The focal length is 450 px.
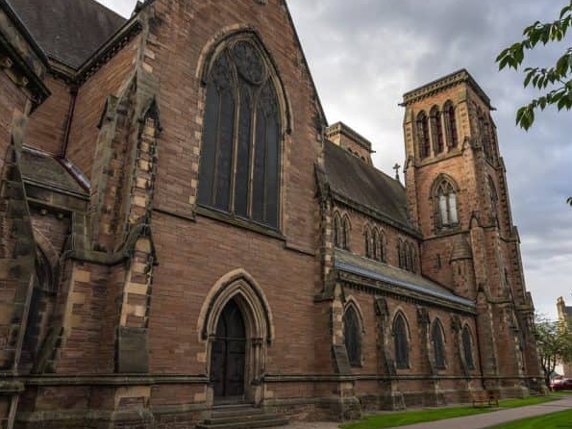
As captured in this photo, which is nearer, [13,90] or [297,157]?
[13,90]

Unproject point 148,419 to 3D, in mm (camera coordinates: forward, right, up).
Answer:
(10388, -3092, -4673)

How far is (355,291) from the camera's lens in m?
20.8

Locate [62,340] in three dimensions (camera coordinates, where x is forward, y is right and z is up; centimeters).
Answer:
(1071, -510, -293)

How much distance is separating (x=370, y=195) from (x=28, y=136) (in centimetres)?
2256

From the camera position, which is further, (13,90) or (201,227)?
(201,227)

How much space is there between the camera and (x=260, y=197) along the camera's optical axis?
635 inches

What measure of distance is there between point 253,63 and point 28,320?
1131 centimetres

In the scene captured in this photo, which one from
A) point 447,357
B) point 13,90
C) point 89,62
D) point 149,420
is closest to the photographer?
point 13,90

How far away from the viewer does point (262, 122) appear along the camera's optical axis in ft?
55.7

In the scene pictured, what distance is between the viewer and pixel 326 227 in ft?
57.5

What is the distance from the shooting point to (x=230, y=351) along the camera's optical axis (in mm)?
14261

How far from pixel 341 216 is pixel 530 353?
64.9 ft

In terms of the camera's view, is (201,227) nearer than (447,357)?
Yes

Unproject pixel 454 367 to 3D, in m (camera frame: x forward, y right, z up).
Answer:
(26.34, 10.15, -9.23)

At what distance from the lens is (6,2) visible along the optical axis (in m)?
7.36

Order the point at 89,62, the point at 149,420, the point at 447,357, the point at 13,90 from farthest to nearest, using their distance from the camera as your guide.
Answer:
the point at 447,357, the point at 89,62, the point at 149,420, the point at 13,90

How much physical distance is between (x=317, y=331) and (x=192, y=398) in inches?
222

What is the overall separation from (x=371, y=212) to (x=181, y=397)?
19291mm

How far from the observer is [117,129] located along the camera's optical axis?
41.4 ft

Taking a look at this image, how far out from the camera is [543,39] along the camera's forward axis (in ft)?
13.5

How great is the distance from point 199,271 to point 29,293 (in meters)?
6.47

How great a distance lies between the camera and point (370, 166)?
3975 centimetres
